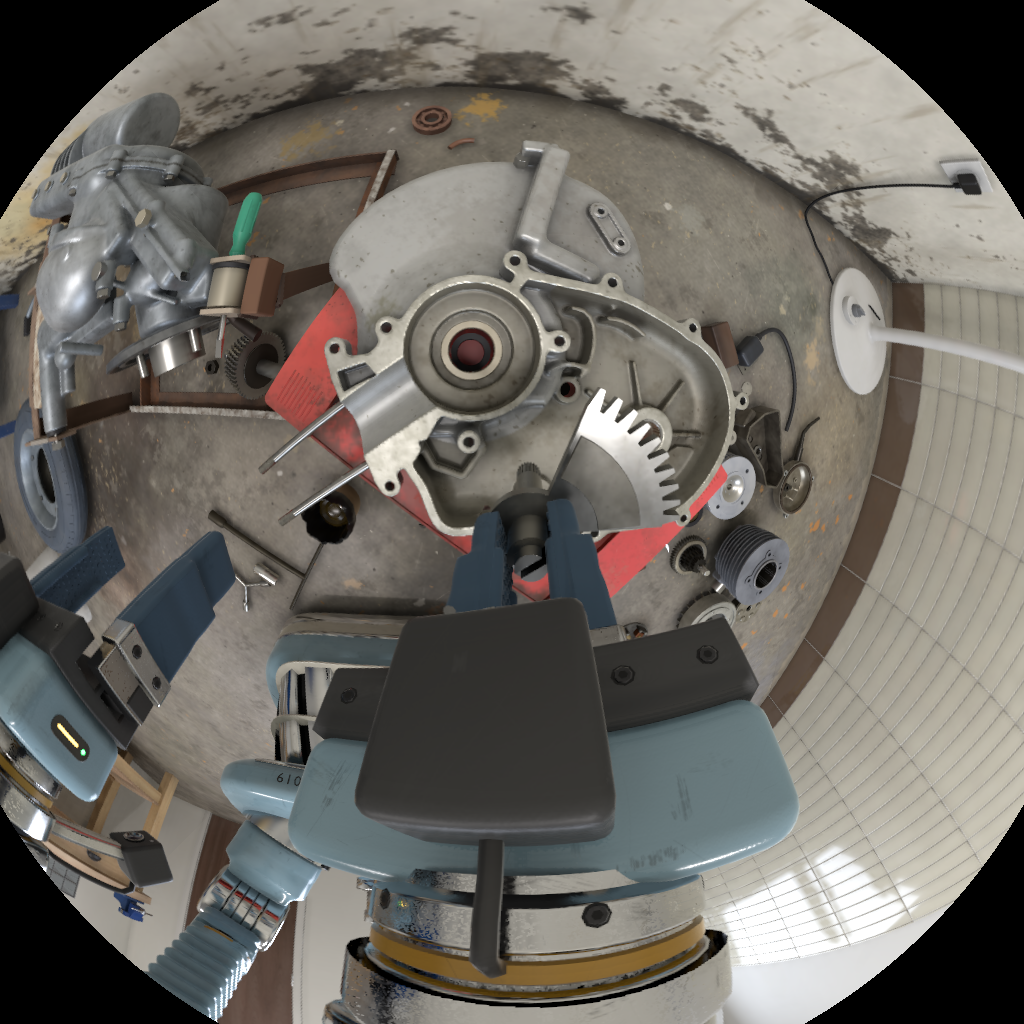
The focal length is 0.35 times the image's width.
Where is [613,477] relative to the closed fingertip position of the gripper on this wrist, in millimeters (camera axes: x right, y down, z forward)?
(36, -24, -12)

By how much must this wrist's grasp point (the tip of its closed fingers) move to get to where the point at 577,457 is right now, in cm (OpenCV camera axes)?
(1.9, -3.1, -1.5)

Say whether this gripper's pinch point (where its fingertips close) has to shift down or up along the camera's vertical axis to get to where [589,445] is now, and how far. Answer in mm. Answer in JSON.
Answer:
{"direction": "up", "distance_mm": 36}

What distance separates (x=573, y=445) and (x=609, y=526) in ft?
0.135

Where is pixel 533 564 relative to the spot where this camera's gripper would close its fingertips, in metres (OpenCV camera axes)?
(0.001, 0.012, -0.014)

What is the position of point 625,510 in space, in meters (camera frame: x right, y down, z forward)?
(0.051, -0.001, 0.153)

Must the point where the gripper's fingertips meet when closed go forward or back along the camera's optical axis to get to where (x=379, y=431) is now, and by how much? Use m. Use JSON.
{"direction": "forward", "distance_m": 0.075}

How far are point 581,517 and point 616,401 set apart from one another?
54mm

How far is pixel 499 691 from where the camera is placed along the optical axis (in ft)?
0.137

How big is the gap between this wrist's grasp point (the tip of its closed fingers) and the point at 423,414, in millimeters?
121

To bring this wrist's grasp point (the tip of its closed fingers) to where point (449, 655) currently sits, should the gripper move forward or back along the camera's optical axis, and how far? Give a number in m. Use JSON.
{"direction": "back", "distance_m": 0.109}

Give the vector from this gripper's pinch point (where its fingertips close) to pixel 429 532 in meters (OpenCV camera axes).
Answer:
(-0.140, 0.024, 0.402)

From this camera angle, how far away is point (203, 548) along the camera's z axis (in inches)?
4.54

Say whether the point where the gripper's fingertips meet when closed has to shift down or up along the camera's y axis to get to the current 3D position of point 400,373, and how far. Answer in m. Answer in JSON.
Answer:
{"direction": "up", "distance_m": 0.103}

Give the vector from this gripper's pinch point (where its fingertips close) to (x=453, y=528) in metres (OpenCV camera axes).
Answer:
(-0.051, 0.003, 0.104)

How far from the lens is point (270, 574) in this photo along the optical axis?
53.3 cm

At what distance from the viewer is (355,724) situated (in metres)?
0.062

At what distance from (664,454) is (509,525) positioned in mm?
76

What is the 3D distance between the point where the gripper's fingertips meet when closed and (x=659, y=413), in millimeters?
181

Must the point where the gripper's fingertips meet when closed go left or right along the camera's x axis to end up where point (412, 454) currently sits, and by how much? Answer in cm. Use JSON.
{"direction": "left", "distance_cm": 7.6}
